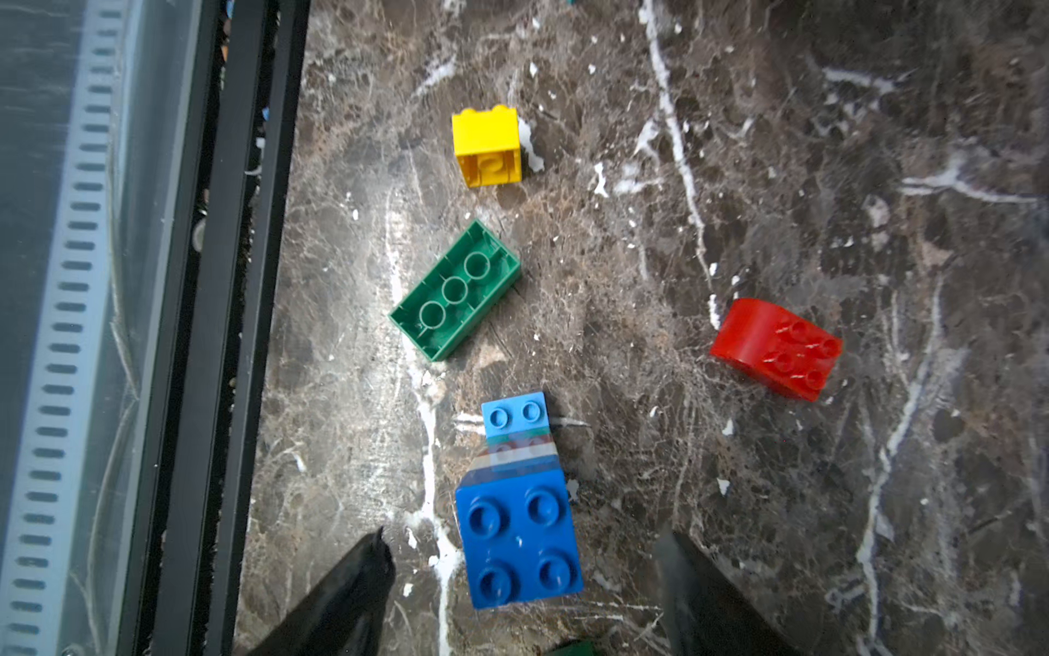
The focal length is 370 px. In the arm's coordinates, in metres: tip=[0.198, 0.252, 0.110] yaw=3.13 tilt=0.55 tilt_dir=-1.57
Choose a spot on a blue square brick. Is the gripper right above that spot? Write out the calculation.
Blue square brick: pixel (520, 545)
Spot straight below the gripper: (522, 535)
Error right in the picture ≈ -0.001 m
Error up in the picture ≈ -0.002 m
Picture right, in the arm's axes = (cos(yaw), sin(yaw)) = (cos(3.13), sin(3.13)) = (-1.000, 0.012)
Picture up, in the arm's axes = (-sin(yaw), cos(yaw)) = (-0.012, -1.000)
Move = error right × picture right + error up × picture up = -0.001 × (-1.000, 0.012) + (-0.002) × (-0.012, -1.000) = (0.001, 0.002) m
New position = tip + move = (0.198, 0.252) + (0.001, 0.002) = (0.199, 0.254) m
Length of the move = √(0.001² + 0.002²) = 0.002 m
Lined up (within 0.02 m)? 0.002 < 0.02, so yes
